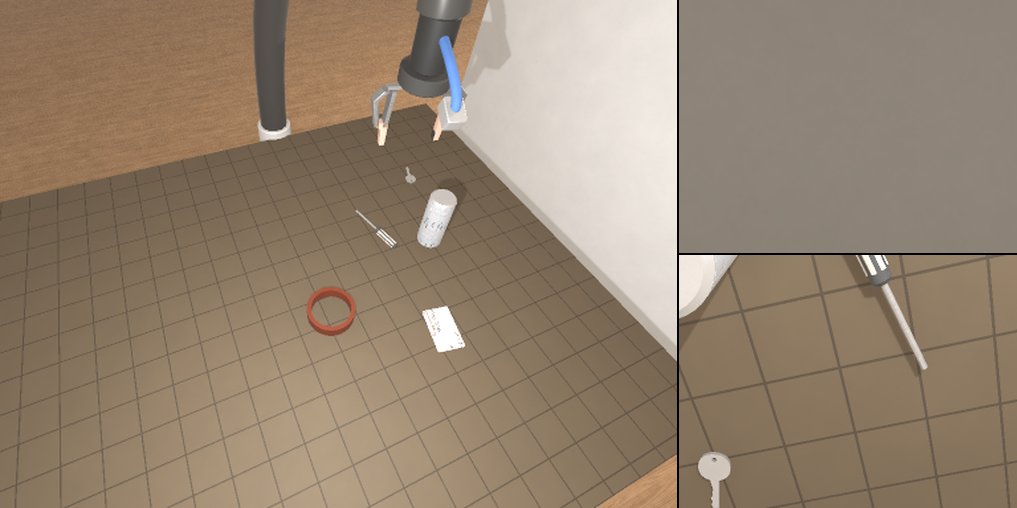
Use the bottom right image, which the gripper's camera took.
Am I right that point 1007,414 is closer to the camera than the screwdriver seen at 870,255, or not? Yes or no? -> no
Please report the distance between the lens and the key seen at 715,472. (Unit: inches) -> Roughly 16.4 in from the viewpoint.
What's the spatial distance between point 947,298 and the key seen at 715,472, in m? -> I get 0.227 m.
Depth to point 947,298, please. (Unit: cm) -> Close to 36.2 cm.
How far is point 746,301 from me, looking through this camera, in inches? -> Close to 14.1 in.
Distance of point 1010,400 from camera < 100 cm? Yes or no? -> yes
